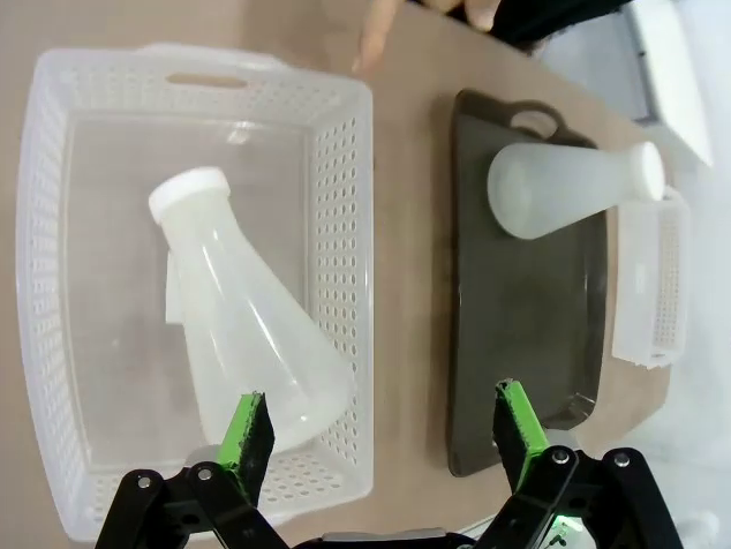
What depth does the camera see the surface at [354, 337] at?
1: 27.6 centimetres
2: 17.6 centimetres
3: 43.5 centimetres

1

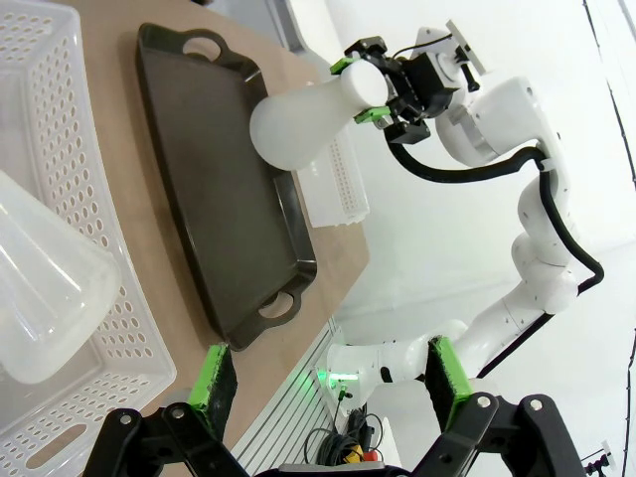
What depth does the camera see the surface at [35, 143] at?
1: 32.8 centimetres
2: 21.7 centimetres
3: 14.4 centimetres
4: 9.5 centimetres

2

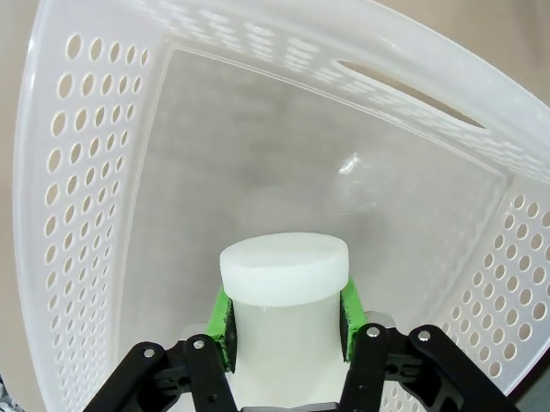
What depth does the camera see the surface at [398, 50] at?
1: 10.4 centimetres
2: 6.2 centimetres

2

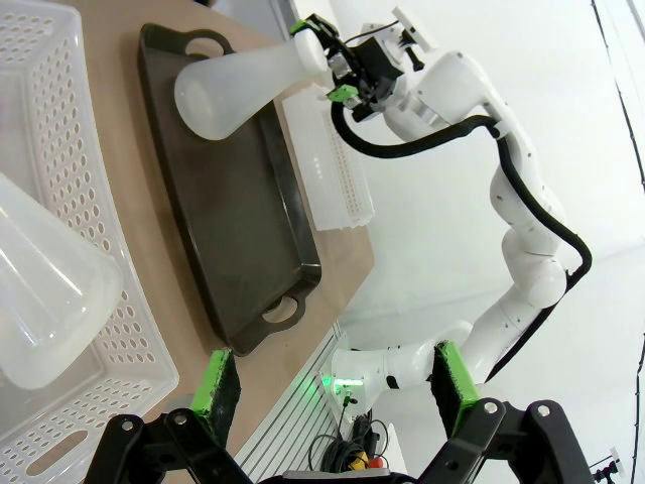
What depth does the camera see the surface at [473, 152] at?
1: 151.1 centimetres
2: 358.7 centimetres
3: 232.8 centimetres
4: 98.0 centimetres

1

